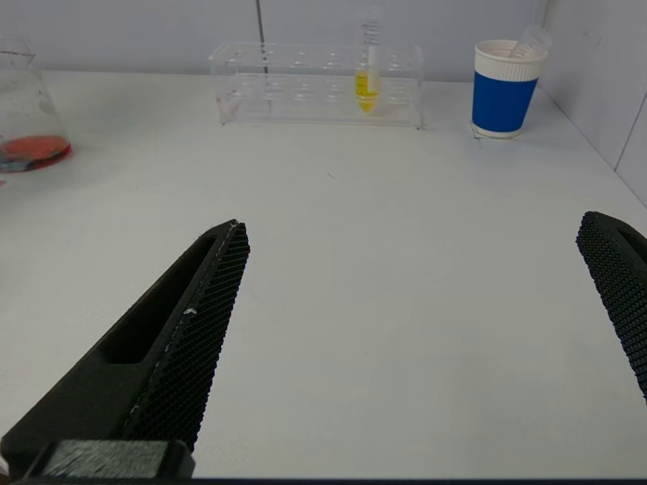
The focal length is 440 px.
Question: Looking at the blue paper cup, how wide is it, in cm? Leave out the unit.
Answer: 6.3

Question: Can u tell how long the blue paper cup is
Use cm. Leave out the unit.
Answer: 11.1

